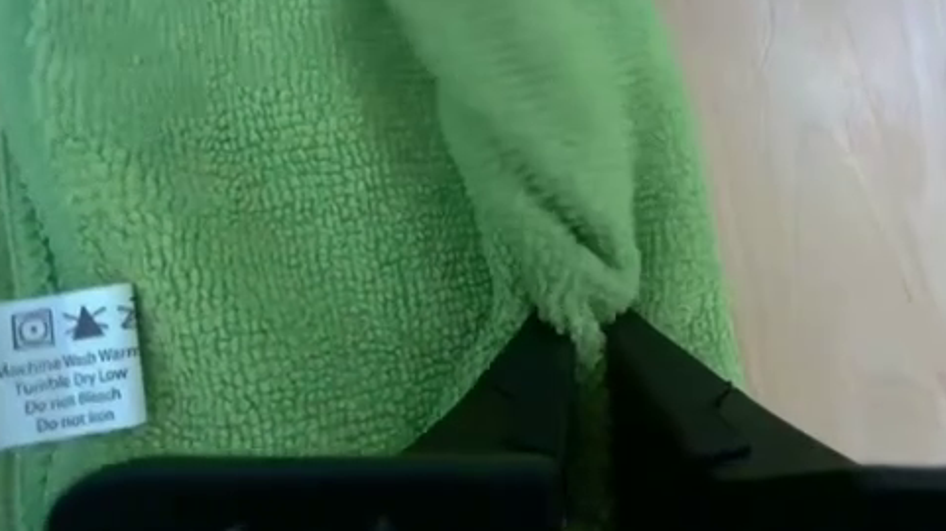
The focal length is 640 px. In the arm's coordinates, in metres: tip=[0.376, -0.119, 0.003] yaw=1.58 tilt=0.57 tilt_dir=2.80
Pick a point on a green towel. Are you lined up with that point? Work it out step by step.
Green towel: at (292, 113)
Going straight down, the gripper lands at: (562, 337)
Error right in the picture ≈ -0.053 m
Error up in the picture ≈ 0.041 m
Picture right, in the arm's axes = (cos(yaw), sin(yaw)) = (cos(1.58), sin(1.58)) = (-0.009, 1.000)
Picture up, in the arm's axes = (-sin(yaw), cos(yaw)) = (-1.000, -0.009)
Move = error right × picture right + error up × picture up = -0.053 × (-0.009, 1.000) + 0.041 × (-1.000, -0.009) = (-0.041, -0.053) m
Target = tip + move = (0.376, -0.119) + (-0.041, -0.053) = (0.335, -0.172) m
Length of the move = √((-0.041)² + (-0.053)²) = 0.067 m
Lined up (within 0.02 m)? 0.067 ≥ 0.02, so no
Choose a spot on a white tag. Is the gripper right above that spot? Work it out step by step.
White tag: at (38, 354)
Going straight down, the gripper lands at: (562, 337)
Error right in the picture ≈ -0.091 m
Error up in the picture ≈ -0.002 m
Picture right, in the arm's axes = (cos(yaw), sin(yaw)) = (cos(1.58), sin(1.58)) = (-0.009, 1.000)
Picture up, in the arm's axes = (-sin(yaw), cos(yaw)) = (-1.000, -0.009)
Move = error right × picture right + error up × picture up = -0.091 × (-0.009, 1.000) + (-0.002) × (-1.000, -0.009) = (0.003, -0.091) m
Target = tip + move = (0.376, -0.119) + (0.003, -0.091) = (0.379, -0.210) m
Length of the move = √(0.003² + (-0.091)²) = 0.091 m
Lined up (within 0.02 m)? 0.091 ≥ 0.02, so no
